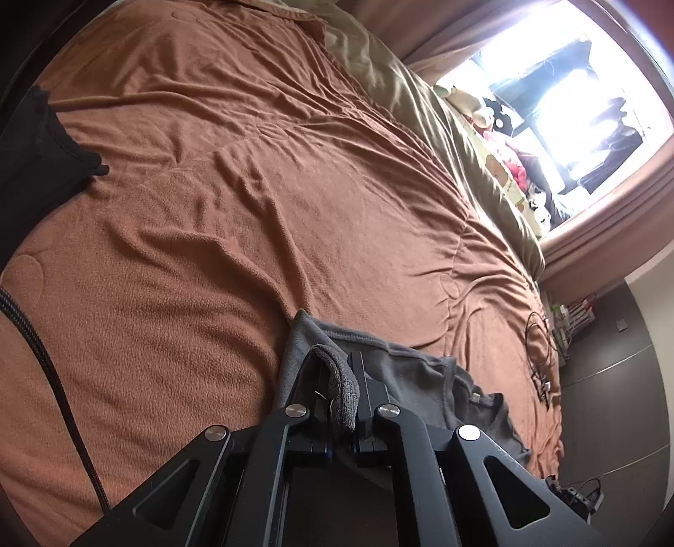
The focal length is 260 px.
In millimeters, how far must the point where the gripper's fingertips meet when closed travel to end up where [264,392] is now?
75

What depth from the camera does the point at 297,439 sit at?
7.0 centimetres

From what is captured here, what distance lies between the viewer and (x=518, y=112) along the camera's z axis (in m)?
1.034

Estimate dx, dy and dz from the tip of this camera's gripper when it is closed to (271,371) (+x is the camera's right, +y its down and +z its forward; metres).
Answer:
(-0.049, 0.023, 0.049)

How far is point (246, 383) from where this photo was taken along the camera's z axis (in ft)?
0.543

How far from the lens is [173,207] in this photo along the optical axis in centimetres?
18.5

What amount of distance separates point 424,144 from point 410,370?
64.1 cm

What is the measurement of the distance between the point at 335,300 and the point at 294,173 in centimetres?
17.8

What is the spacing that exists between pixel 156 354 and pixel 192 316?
0.038 meters

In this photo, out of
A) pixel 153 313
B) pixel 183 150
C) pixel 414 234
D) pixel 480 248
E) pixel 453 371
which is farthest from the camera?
pixel 480 248

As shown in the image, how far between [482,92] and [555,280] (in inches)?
53.88

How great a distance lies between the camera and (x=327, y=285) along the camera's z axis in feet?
0.847

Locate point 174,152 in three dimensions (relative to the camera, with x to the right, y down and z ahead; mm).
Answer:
(-173, -148, 206)

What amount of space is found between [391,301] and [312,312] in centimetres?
12.1

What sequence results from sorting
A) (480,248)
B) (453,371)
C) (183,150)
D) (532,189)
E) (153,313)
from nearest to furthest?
(153,313)
(183,150)
(453,371)
(480,248)
(532,189)

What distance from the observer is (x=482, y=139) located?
3.558 feet

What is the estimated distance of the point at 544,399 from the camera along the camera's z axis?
566mm

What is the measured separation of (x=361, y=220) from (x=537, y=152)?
1.667 meters

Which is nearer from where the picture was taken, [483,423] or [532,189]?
[483,423]

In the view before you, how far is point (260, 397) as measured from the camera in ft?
0.545

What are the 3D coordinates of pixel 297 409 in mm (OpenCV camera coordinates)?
(-13, 38, 77)

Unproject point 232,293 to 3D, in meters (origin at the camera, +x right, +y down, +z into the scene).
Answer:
(-0.081, 0.001, 0.190)

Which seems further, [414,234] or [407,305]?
[414,234]

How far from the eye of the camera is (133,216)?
0.517ft

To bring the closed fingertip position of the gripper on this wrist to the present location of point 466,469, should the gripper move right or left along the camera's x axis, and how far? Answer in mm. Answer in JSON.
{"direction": "right", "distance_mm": 33}

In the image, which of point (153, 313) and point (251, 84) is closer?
point (153, 313)

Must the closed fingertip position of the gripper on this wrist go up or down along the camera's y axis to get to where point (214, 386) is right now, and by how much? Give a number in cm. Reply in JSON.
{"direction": "down", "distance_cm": 2.8}
